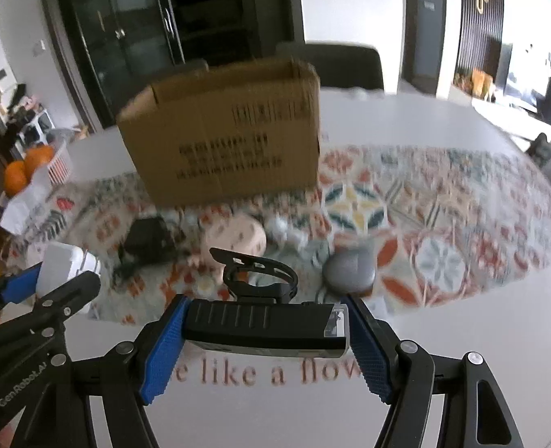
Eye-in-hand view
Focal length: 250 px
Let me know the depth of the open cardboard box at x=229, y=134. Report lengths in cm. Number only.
26.1
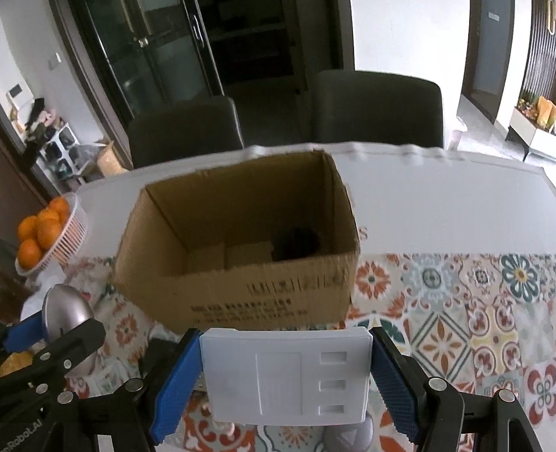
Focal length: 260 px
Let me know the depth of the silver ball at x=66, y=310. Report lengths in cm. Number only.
11.4
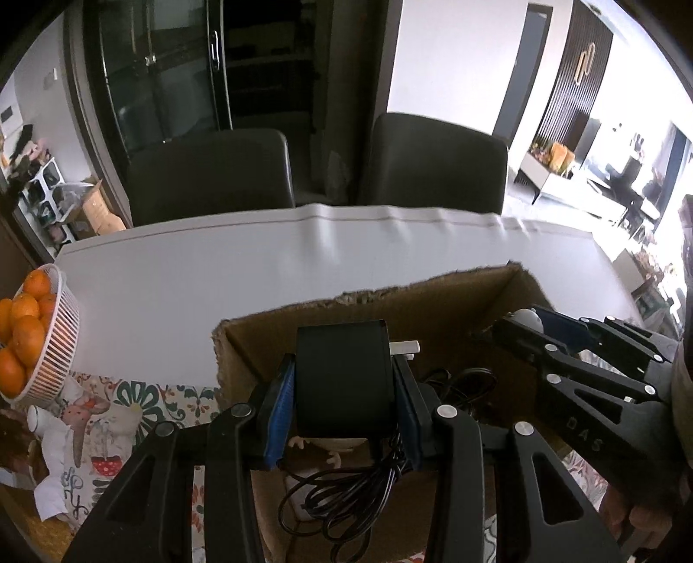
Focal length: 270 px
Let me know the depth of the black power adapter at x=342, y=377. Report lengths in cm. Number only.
10.7
